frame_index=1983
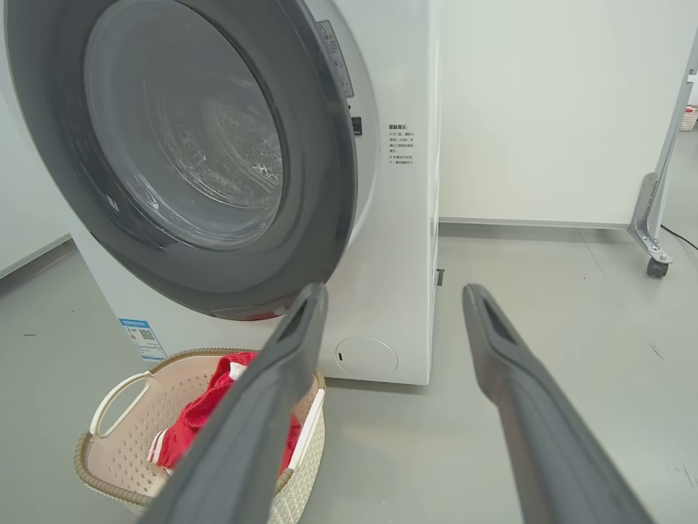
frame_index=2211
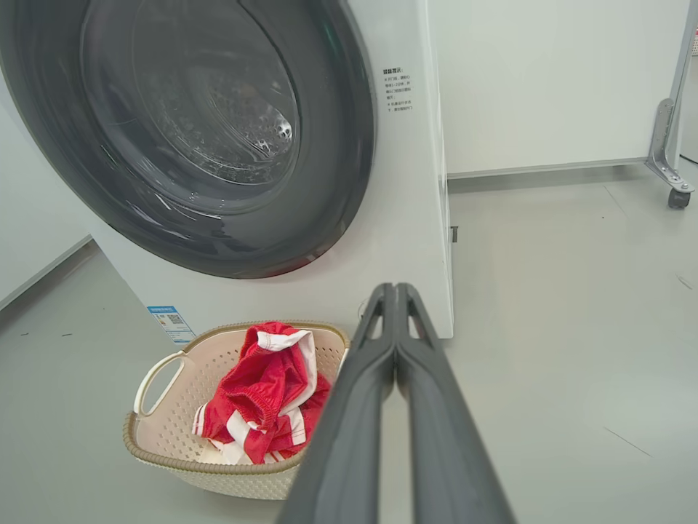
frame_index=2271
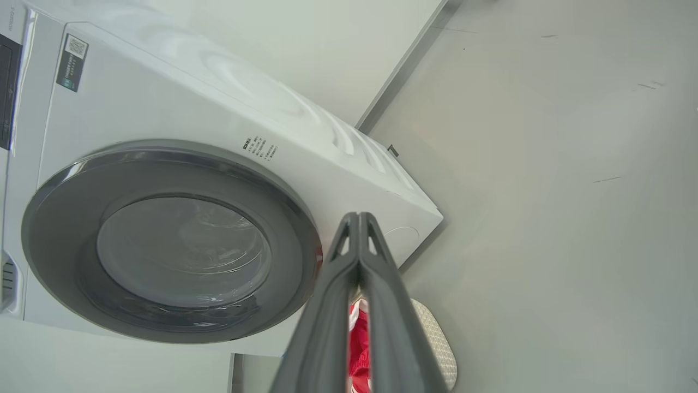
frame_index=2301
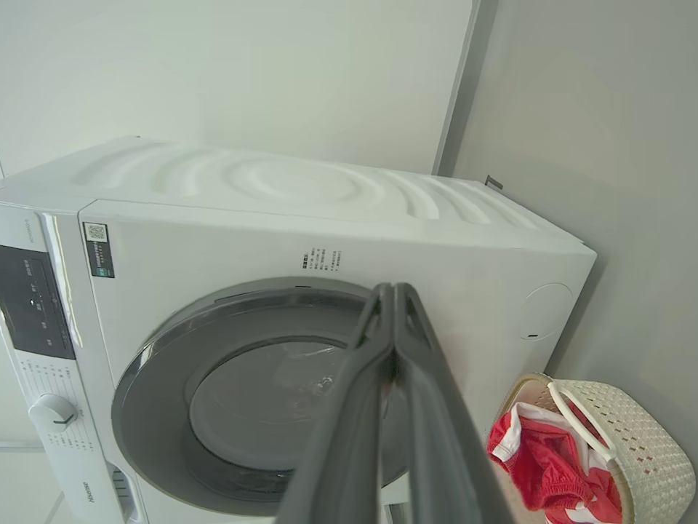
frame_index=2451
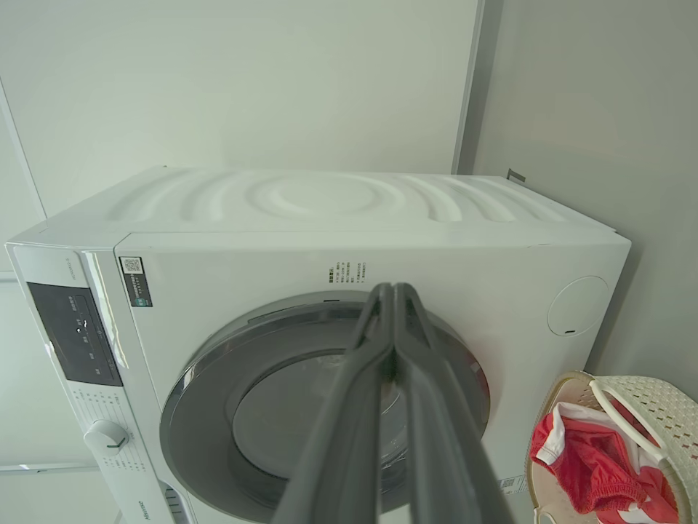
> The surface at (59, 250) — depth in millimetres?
321 millimetres
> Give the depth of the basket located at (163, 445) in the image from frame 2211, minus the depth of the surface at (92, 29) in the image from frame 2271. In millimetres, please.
243 millimetres
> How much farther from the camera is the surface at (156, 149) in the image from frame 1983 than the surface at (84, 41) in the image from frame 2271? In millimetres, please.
294 millimetres
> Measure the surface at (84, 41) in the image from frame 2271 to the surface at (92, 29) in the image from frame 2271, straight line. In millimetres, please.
22 millimetres
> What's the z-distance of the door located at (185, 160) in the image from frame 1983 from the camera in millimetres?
523 millimetres
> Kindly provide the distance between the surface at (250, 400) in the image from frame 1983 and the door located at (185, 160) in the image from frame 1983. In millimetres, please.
533 millimetres
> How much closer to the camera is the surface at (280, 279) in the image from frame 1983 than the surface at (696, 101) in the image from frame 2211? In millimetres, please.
855 millimetres
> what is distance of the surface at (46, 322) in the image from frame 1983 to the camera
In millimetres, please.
929 millimetres
